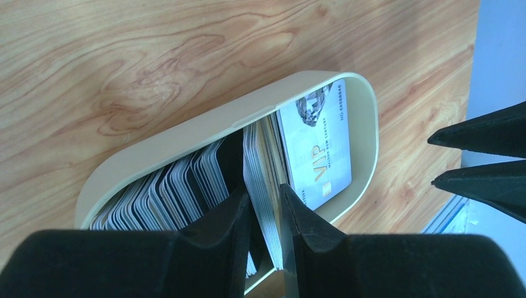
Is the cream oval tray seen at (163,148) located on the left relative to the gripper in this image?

yes

